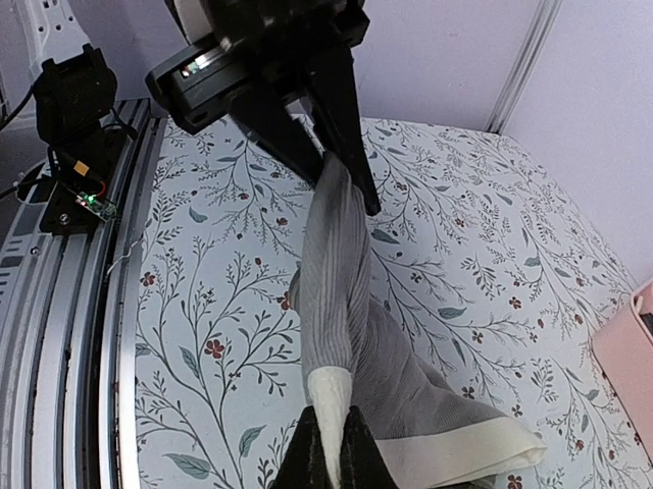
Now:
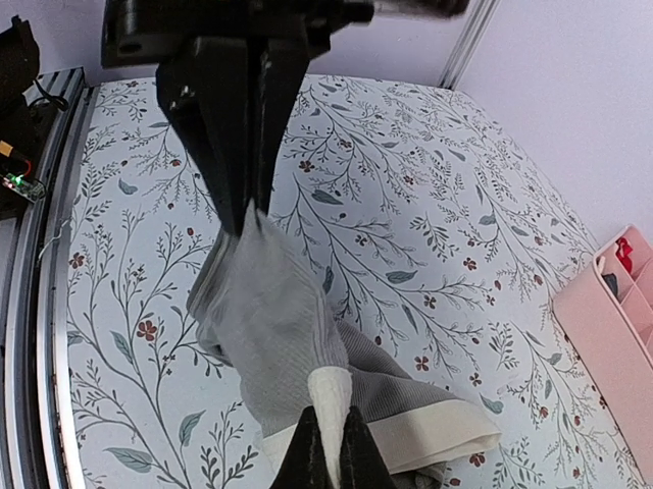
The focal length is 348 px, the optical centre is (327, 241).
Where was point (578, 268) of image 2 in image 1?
[617, 308]
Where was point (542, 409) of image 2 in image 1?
[578, 441]
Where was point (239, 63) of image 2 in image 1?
moved
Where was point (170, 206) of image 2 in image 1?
[239, 236]
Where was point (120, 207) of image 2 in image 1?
[191, 233]
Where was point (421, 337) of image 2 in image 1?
[469, 369]
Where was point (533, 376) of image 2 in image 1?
[570, 410]
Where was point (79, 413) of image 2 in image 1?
[141, 419]
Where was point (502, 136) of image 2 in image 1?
[547, 179]
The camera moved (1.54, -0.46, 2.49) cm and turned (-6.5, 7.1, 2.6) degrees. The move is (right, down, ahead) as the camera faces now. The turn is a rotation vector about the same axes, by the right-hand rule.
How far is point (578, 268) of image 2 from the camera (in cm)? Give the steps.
Match in image 1: (617, 308)
Lens distortion: too large to triangulate
Depth ≈ 40.6 cm
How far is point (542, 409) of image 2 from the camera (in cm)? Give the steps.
Match in image 1: (578, 441)
Lens distortion: too large to triangulate
Depth ≈ 26.0 cm
